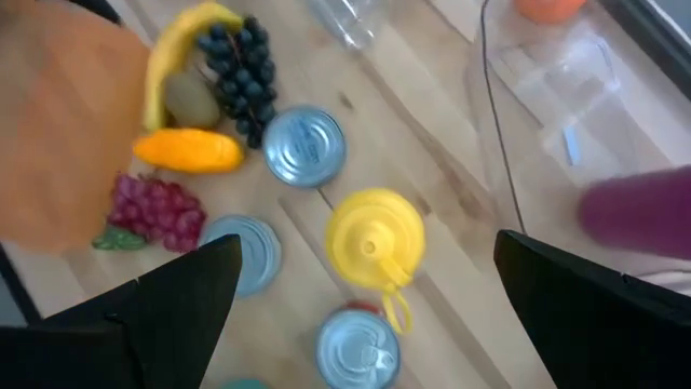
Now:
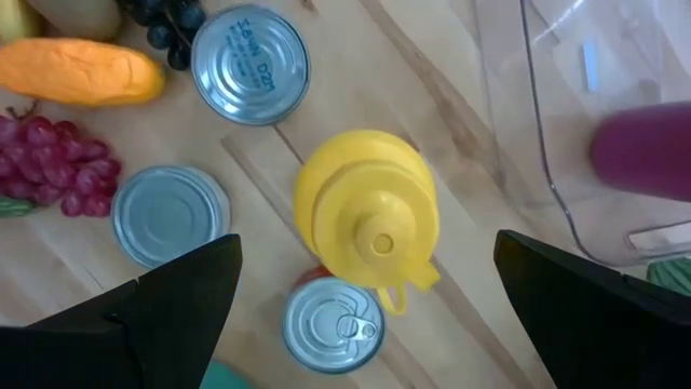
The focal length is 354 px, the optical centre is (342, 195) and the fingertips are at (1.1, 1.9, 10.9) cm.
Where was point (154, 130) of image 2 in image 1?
[232, 190]
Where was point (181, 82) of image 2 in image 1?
[255, 157]
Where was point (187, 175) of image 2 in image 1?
[252, 223]
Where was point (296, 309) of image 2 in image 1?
[327, 339]
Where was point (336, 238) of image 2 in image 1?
[344, 247]
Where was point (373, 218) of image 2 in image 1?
[366, 235]
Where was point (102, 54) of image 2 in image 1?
[205, 138]
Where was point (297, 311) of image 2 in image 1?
[328, 341]
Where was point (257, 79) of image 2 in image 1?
[307, 155]
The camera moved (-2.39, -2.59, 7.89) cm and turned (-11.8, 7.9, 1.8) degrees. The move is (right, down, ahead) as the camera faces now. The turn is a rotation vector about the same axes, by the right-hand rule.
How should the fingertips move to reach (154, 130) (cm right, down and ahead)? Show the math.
In image 1: (232, 190)
Lens distortion: small
Without the rotation = (232, 190) rotated by (11.8, -7.9, -1.8) degrees = (171, 118)
Shift in x = 171 - 154 = 17 px
Pixels from centre = 171 - 342 = -171 px
Depth = (focal length * move right - pixels from centre * move ahead) / shift = (354 * (-2.39) - (-171) * 7.89) / 17 = (-846.06 - (-1349.19)) / 17 = 503.13 / 17 = 29.6 cm
Right of the camera: about -15.9 cm
Down from the camera: about -5.5 cm
From the fingertips = (right, down, depth) - fingertips = (-15.9, -5.5, 29.6) - (1.1, 1.9, 10.9) = (-17.0, -7.4, 18.7) cm
Is that point where the fingertips would close? no
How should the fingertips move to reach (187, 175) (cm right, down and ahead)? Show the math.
In image 1: (252, 223)
Lens distortion: small
Without the rotation = (252, 223) rotated by (11.8, -7.9, -1.8) degrees = (197, 153)
Shift in y = 153 - 175 = -22 px
Pixels from centre = 153 - 195 = -42 px
Depth = (focal length * move down - pixels from centre * move ahead) / shift = (354 * (-2.59) - (-42) * 7.89) / (-22) = (-916.86 - (-331.38)) / (-22) = -585.48 / (-22) = 26.6 cm
Right of the camera: about -11.8 cm
Down from the camera: about -1.5 cm
From the fingertips = (right, down, depth) - fingertips = (-11.8, -1.5, 26.6) - (1.1, 1.9, 10.9) = (-12.9, -3.4, 15.7) cm
Is that point where the fingertips would close? no
